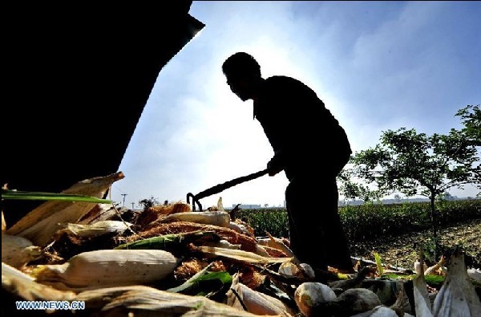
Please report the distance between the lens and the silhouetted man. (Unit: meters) ~2.17 m
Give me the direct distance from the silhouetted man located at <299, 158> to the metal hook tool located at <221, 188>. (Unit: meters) ~0.55 m
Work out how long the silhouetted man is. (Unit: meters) ~1.57 m
